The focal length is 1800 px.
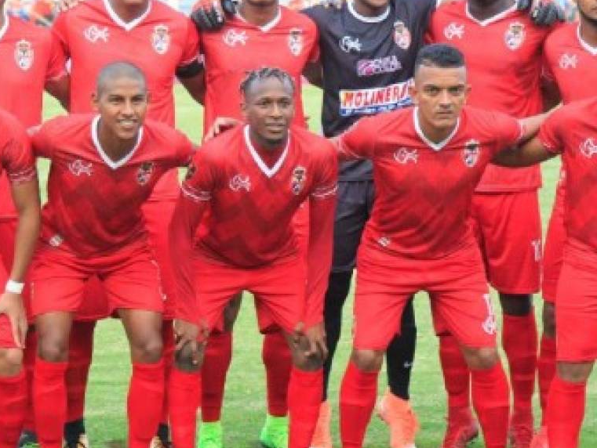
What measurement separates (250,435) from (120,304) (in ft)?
4.74

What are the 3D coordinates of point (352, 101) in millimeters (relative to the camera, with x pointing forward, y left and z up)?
(8561, -258, 584)

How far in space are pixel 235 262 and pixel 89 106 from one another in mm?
1067

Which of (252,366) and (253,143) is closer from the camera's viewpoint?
(253,143)

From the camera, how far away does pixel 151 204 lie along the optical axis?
827cm

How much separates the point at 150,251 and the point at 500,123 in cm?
163

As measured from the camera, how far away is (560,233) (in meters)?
8.38

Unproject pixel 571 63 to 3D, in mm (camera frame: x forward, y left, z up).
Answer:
(8343, -1264, 746)

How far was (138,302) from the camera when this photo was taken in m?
7.68

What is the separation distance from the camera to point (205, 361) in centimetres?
832

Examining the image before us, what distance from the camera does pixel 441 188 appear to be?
7742mm

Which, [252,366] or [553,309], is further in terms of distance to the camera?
[252,366]

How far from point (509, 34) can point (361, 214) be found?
3.66 feet

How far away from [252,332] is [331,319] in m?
3.15

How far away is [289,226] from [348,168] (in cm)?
69

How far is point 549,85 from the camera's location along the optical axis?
8.69m

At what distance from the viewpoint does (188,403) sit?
7.78 m

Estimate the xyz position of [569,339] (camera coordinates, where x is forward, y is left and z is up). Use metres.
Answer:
(7.58, -1.14, -0.49)

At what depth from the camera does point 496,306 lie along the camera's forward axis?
12273 millimetres

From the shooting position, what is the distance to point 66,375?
8118mm
